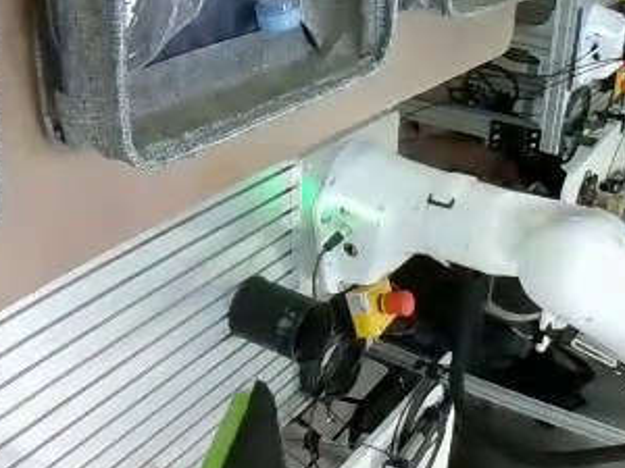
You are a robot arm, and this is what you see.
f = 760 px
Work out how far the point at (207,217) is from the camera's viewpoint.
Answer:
0.841 meters
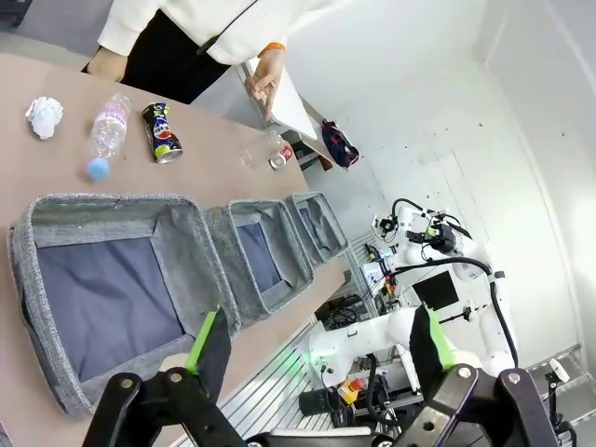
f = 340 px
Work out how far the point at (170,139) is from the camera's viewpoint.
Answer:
0.562 meters
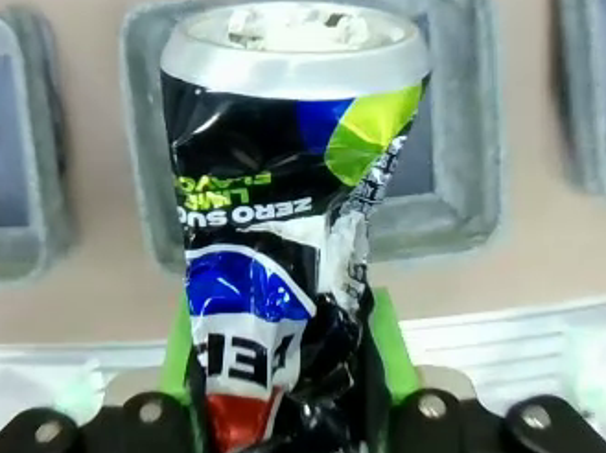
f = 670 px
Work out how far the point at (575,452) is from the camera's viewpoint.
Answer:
0.098 meters
